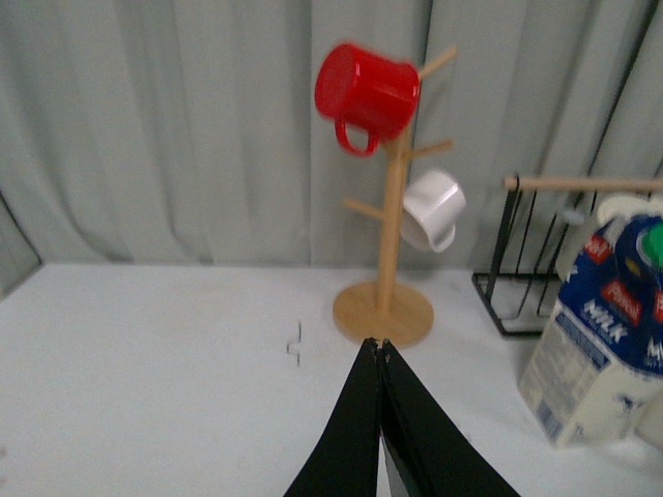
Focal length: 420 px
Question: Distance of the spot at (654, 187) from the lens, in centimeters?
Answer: 46.7 centimeters.

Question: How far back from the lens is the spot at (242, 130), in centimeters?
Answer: 49.2 centimeters.

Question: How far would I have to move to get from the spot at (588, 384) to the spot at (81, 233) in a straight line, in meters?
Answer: 0.640 meters.

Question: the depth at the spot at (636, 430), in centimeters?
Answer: 37.9 centimeters.

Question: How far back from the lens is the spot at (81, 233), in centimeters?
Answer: 59.2 centimeters.

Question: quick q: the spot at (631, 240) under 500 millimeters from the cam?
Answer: Yes.

